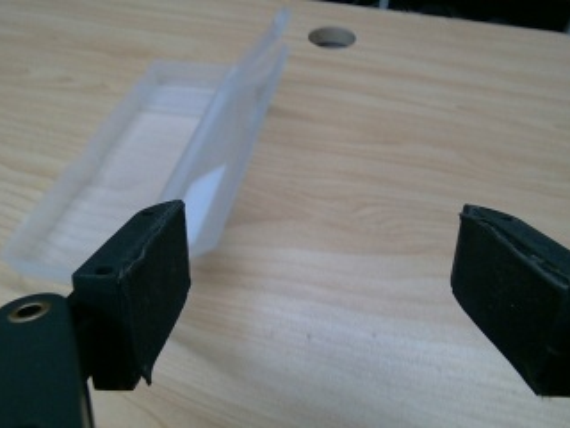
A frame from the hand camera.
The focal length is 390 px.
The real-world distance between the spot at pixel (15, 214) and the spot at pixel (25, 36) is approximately 26 centimeters.
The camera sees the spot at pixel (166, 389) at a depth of 18 centimeters.
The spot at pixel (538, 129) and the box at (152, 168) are 30 centimeters apart.
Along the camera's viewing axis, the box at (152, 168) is 28 centimeters out.
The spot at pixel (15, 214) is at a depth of 25 centimeters.
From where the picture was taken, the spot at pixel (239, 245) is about 23 centimeters away.
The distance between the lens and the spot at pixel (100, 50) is 39 centimeters.
